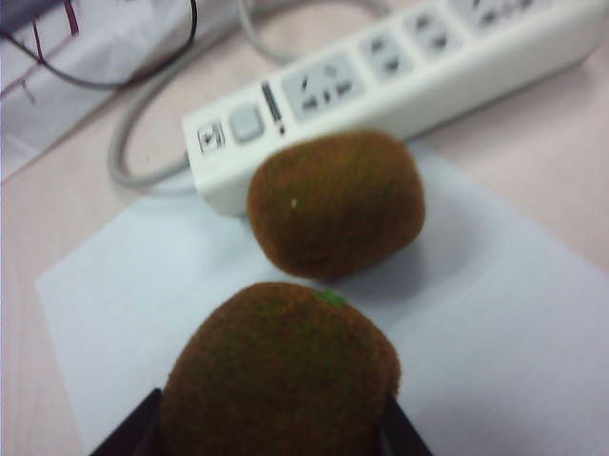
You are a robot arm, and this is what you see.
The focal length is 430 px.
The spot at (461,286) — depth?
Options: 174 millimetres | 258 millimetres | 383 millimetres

174 millimetres

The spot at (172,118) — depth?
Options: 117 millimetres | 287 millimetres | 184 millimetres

287 millimetres

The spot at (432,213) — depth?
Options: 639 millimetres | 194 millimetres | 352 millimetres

194 millimetres

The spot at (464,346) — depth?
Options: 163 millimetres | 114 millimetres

163 millimetres

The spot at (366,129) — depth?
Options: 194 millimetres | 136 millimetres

194 millimetres

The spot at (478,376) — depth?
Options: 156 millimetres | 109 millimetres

156 millimetres

